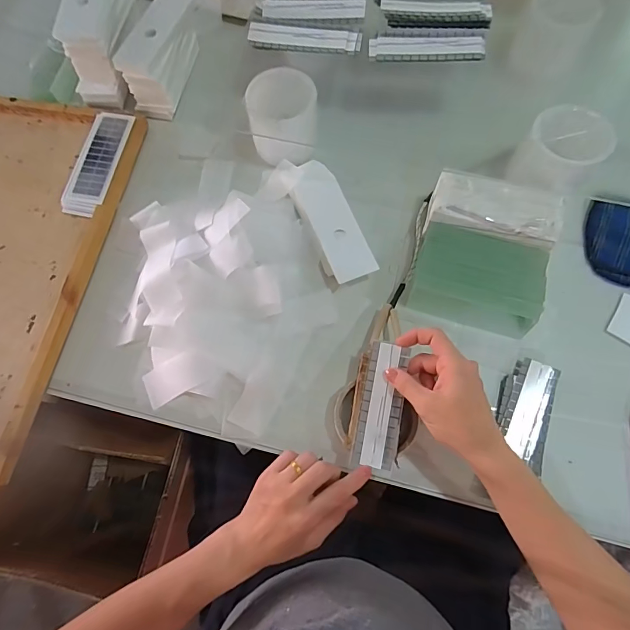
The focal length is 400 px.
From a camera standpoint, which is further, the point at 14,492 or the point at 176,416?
the point at 14,492

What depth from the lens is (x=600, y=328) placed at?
481mm

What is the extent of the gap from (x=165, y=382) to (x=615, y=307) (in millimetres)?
539

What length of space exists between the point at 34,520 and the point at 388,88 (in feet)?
3.148

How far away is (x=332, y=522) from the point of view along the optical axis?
395mm

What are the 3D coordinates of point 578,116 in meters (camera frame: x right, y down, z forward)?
(0.305, -0.229, 0.467)

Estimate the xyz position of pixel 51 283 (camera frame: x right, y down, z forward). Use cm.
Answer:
(-33.6, -4.0, 51.5)

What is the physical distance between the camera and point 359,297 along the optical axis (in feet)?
1.642

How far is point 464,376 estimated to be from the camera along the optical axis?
0.375 m

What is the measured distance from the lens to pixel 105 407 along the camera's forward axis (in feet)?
1.525

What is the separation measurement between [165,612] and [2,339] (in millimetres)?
363

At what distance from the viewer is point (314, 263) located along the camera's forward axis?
0.498 metres

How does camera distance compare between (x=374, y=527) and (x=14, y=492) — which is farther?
(x=14, y=492)

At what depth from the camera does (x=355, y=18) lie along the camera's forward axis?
1.707 ft

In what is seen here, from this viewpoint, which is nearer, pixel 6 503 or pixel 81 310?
pixel 81 310

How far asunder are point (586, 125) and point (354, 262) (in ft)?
1.001

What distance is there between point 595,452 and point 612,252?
0.805 feet

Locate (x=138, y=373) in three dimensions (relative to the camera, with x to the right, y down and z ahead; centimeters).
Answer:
(-20.7, 6.8, 47.3)

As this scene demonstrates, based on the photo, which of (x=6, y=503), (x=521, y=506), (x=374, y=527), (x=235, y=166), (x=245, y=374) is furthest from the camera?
(x=6, y=503)

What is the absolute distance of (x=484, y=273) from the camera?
1.564 ft

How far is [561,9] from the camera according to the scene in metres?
0.539

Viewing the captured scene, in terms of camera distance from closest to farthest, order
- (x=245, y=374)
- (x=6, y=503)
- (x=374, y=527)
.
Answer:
1. (x=245, y=374)
2. (x=374, y=527)
3. (x=6, y=503)

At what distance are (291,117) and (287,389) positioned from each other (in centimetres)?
32.9
